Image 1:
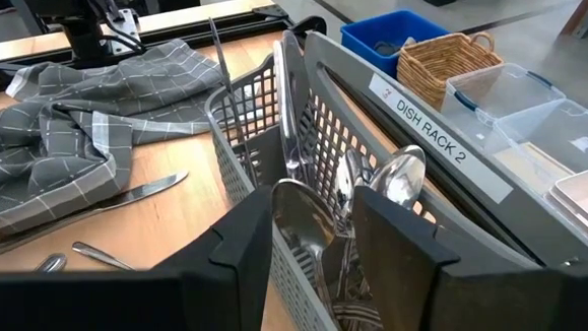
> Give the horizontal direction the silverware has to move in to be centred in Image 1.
right
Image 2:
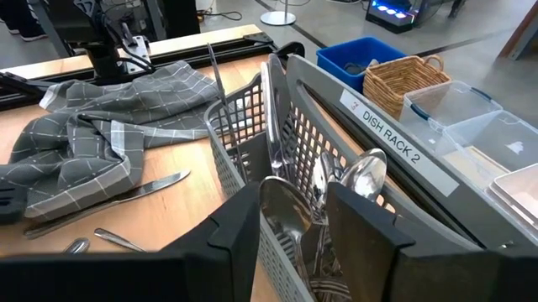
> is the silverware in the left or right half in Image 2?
left
